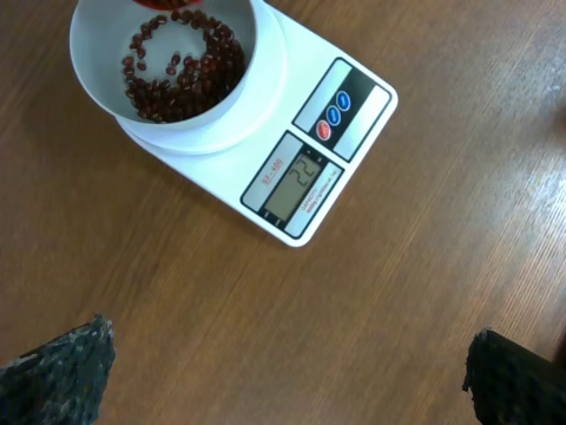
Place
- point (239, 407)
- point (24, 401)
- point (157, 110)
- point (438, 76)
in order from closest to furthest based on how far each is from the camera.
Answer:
1. point (24, 401)
2. point (157, 110)
3. point (239, 407)
4. point (438, 76)

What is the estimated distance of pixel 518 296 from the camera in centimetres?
30.2

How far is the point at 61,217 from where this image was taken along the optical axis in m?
0.32

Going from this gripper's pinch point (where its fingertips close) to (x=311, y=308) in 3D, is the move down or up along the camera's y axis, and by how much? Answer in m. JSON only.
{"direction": "down", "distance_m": 0.043}

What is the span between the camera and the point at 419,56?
12.88 inches

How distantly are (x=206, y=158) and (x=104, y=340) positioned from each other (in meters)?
0.22

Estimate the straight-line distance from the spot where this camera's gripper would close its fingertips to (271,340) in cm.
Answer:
22.1

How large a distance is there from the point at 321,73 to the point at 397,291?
0.18 m

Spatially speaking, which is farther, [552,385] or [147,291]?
[147,291]

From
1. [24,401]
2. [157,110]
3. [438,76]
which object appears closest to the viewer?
[24,401]

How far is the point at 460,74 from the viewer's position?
12.76 inches

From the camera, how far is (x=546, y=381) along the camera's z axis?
6.9 cm

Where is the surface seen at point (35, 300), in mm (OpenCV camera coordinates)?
(-201, 71, 316)

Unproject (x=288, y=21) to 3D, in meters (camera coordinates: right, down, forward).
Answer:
(0.004, -0.154, 0.309)

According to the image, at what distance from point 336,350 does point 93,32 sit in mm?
291

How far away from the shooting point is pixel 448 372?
298mm

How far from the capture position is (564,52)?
32.3cm

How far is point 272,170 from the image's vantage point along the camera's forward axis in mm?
299

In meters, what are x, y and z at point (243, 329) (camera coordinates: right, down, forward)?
(-0.031, 0.094, 0.307)

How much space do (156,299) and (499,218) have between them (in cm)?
28.9

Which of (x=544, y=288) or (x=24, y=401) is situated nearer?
(x=24, y=401)

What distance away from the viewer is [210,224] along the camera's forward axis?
0.32 meters

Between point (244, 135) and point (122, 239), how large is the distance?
134 millimetres

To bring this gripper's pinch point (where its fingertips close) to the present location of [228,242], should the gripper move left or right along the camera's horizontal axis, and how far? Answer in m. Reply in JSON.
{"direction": "left", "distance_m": 0.047}

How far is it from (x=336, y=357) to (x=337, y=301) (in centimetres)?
4.3

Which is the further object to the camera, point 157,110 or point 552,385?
point 157,110

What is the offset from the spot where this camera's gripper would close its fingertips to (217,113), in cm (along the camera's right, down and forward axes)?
(-4.5, -9.9, 15.9)
